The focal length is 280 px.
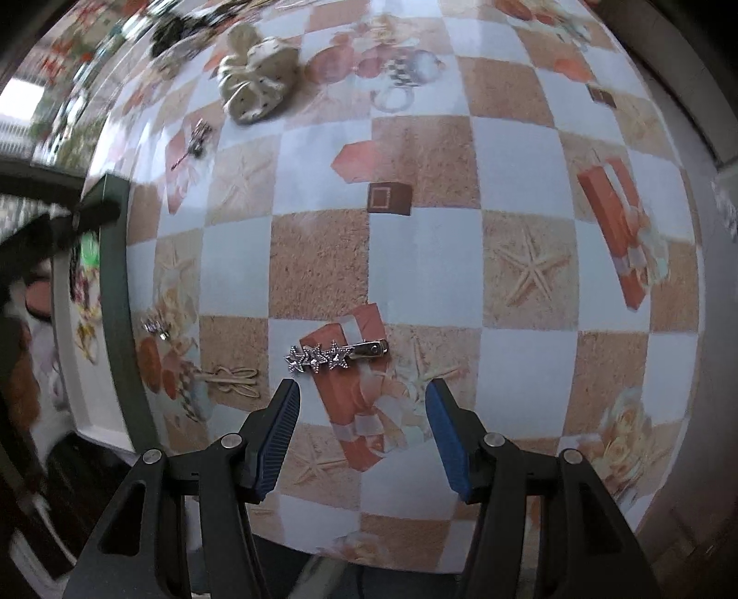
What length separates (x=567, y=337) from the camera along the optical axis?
133mm

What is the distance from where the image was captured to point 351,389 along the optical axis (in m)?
0.163

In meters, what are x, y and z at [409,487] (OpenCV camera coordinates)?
(0.031, 0.111, 0.156)

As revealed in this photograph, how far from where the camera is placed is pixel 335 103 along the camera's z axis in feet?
0.519

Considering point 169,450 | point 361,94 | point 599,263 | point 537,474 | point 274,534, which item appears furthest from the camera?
point 169,450

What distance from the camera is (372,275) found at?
158 mm

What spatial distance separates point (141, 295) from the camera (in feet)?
0.674

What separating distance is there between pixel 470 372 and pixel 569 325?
67 millimetres

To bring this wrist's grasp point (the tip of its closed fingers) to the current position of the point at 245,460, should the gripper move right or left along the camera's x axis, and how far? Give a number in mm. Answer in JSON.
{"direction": "left", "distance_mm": 35}

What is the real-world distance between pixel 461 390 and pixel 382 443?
2.26 inches

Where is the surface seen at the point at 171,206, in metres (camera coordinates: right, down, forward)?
(-0.167, -0.094, 0.194)

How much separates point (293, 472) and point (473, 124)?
0.263 metres

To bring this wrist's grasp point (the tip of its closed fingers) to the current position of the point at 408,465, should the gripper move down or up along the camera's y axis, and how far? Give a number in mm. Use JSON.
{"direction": "down", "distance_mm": 57}

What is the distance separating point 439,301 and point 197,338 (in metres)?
0.173

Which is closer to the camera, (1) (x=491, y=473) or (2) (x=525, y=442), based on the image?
(1) (x=491, y=473)

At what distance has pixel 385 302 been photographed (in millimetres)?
157

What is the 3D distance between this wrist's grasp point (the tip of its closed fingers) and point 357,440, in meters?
0.054

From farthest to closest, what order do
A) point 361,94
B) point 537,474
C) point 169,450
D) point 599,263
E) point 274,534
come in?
1. point 169,450
2. point 274,534
3. point 361,94
4. point 599,263
5. point 537,474

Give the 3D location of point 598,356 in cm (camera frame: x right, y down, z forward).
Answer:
(14.4, 2.6, 12.7)

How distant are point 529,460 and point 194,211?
0.253 m

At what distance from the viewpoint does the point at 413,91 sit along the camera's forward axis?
146 mm

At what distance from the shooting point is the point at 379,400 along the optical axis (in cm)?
15.9

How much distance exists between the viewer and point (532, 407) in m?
0.138

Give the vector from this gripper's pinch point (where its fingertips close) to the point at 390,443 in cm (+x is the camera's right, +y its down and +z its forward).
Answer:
(1.6, 4.2, 2.9)

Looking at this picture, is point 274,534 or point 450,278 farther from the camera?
point 274,534

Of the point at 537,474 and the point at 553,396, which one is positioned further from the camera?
the point at 553,396

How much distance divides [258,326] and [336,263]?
2.60 inches
